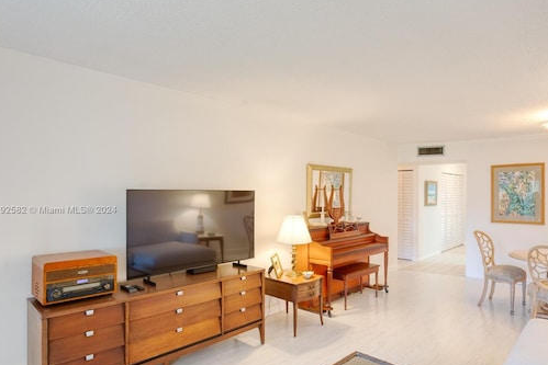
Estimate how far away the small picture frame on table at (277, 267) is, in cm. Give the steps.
Edges: (273, 253), (280, 278)
Real size ≈ 28.7 cm
Size in the image = √((280 - 273)² + (278 - 253)²) = 26 px
Focal length ≈ 360 px
Distance from the camera = focal length × real size / size in the image = 360 × 28.7 / 26 = 397.4 cm
